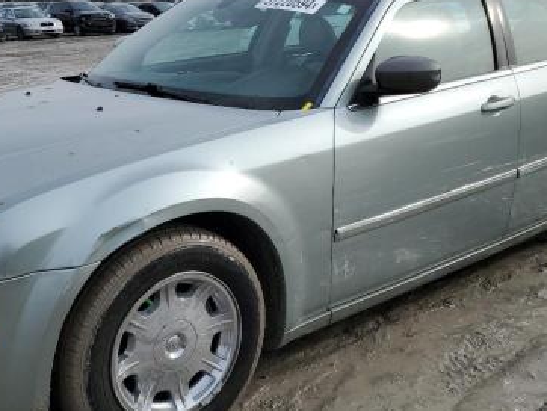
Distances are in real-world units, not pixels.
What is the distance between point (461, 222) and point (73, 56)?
18769 millimetres

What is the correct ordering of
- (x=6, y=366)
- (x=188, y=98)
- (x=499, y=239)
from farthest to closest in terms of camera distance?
(x=499, y=239), (x=188, y=98), (x=6, y=366)

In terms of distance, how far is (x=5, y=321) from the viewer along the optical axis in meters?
2.31

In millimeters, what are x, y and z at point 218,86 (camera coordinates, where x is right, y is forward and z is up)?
(-240, 3451, 515)

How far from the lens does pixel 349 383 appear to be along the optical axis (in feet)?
10.8

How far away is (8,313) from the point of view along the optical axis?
2.31 meters

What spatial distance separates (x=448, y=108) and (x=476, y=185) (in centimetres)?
42

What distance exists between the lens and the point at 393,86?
3.20m

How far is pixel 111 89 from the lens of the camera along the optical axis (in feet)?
12.2

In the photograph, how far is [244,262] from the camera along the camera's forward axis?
9.43 feet

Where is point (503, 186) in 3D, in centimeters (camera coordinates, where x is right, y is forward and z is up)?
(112, 395, 9)

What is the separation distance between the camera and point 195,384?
2.93 metres

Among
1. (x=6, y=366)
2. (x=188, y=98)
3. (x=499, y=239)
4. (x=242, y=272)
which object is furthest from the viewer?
(x=499, y=239)

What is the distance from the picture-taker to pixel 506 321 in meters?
3.91

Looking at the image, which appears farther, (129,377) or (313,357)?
(313,357)

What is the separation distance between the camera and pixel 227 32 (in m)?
3.89

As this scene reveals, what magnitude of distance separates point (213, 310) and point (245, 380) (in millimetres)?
312

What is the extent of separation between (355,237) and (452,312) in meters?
1.01

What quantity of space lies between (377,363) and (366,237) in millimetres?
579

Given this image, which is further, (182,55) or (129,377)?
(182,55)

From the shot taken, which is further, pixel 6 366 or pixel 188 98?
pixel 188 98

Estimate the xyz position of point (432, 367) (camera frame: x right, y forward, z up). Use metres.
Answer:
(0.67, 3.44, -0.69)

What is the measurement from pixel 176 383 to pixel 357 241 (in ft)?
3.09
